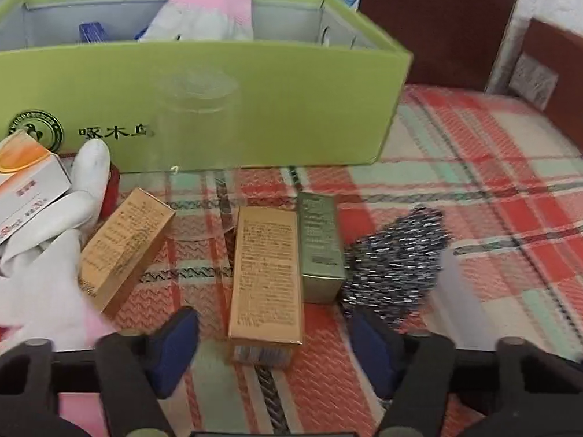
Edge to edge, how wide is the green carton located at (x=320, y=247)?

2.3 cm

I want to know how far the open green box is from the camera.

19.1 cm

